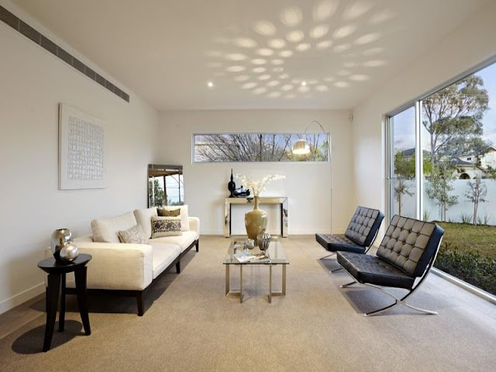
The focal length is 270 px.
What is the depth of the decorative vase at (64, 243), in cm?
210.9
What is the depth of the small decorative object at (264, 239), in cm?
319.3
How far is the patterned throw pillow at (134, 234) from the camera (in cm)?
312.9
